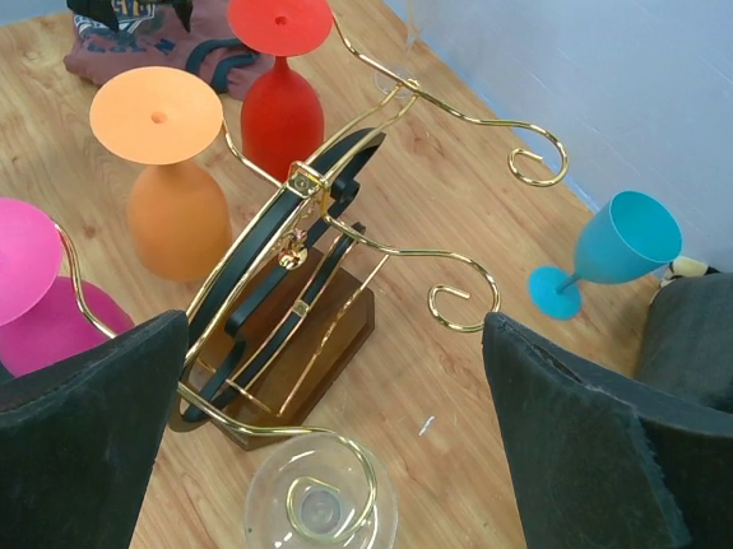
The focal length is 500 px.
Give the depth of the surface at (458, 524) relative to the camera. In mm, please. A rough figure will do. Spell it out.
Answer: Four hundred ninety-one millimetres
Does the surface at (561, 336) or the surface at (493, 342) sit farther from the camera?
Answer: The surface at (561, 336)
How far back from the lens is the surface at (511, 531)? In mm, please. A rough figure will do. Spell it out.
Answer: Five hundred millimetres
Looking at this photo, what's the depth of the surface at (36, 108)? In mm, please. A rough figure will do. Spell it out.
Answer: Five hundred eighty-four millimetres
